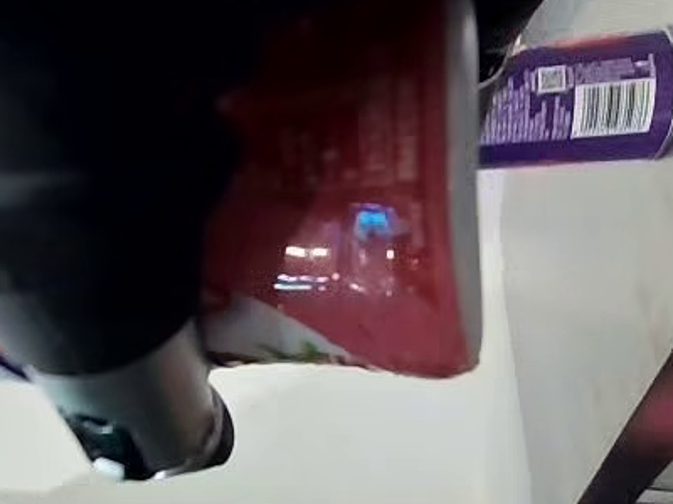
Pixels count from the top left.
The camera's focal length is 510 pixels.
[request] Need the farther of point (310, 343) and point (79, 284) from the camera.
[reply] point (310, 343)
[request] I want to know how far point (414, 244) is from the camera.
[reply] 7.6 centimetres
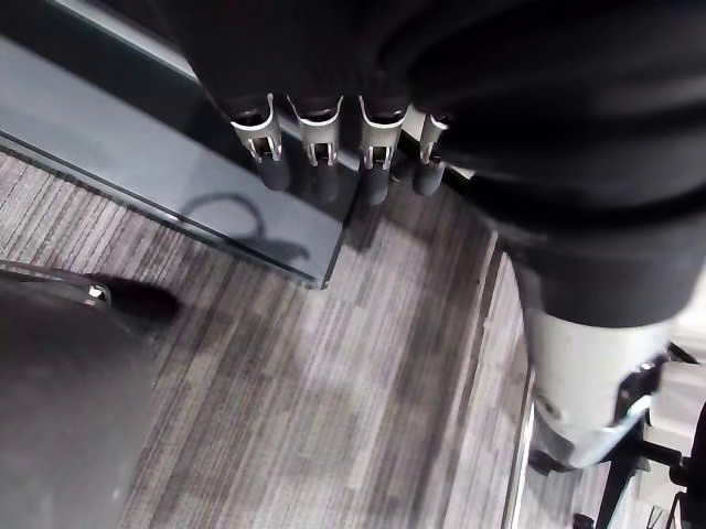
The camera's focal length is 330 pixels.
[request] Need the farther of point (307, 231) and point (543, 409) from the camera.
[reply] point (307, 231)
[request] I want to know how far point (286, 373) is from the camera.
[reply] 62.4 centimetres
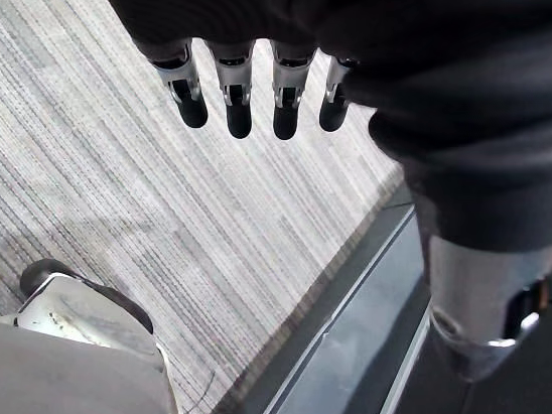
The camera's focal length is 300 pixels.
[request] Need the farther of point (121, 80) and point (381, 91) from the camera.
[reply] point (121, 80)
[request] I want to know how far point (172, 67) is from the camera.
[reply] 12.9 centimetres
